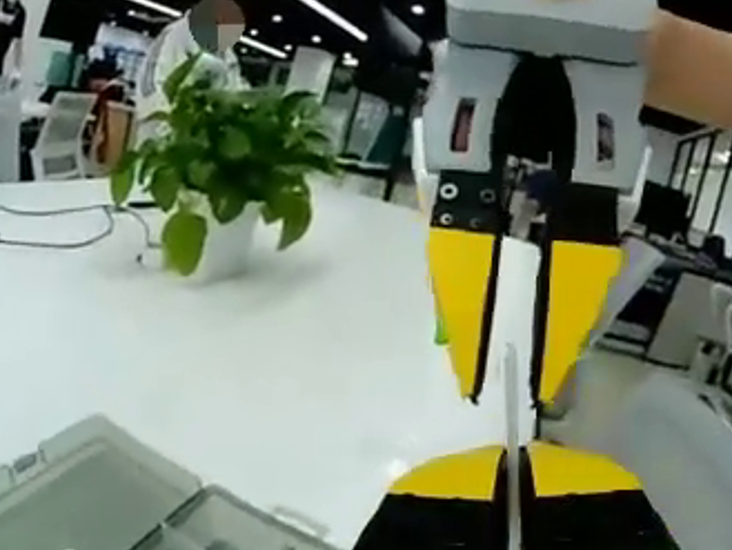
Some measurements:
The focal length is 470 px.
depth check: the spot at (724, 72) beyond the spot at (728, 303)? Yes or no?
no
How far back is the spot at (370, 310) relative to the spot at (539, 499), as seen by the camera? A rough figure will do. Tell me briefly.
The spot at (370, 310) sits 65 cm further back.
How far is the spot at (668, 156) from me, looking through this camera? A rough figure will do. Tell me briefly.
It's 461 cm away.
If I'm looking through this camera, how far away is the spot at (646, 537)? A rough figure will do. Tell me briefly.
It's roughly 6 cm from the lens.
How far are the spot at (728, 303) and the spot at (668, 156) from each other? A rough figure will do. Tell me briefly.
I'd say 348 cm.
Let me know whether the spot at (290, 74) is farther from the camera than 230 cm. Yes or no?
yes
